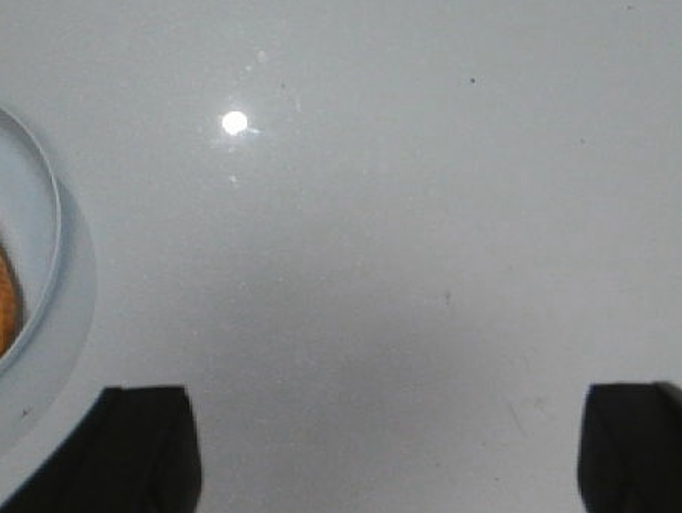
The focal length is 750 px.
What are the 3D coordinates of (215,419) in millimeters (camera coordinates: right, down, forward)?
(-56, 72, 340)

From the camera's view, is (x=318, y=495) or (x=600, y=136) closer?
(x=318, y=495)

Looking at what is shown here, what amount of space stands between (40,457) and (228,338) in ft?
0.31

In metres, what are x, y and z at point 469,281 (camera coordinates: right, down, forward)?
(0.060, 0.012, 0.350)

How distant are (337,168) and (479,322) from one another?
0.10 m

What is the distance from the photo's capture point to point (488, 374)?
335 millimetres

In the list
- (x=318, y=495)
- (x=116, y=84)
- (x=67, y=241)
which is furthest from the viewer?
(x=116, y=84)

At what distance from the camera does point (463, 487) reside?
32.1 cm

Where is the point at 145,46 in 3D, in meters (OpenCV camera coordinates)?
(-0.106, -0.114, 0.411)

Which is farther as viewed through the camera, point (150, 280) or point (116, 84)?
point (116, 84)

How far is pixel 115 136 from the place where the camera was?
394mm

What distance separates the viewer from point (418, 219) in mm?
363

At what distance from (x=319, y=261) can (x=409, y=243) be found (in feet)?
0.14

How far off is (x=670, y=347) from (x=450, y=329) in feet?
0.32

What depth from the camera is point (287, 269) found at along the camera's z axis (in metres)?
0.36

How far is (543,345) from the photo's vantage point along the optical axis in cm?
33.7

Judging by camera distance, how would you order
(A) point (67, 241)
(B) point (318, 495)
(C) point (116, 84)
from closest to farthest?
(B) point (318, 495), (A) point (67, 241), (C) point (116, 84)

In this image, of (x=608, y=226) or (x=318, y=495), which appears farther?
(x=608, y=226)

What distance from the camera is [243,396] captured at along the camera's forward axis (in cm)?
34.2

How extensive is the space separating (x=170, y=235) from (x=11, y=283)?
0.241ft

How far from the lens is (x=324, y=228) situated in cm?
36.6

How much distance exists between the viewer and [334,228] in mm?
365

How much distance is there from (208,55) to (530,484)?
26.9 cm
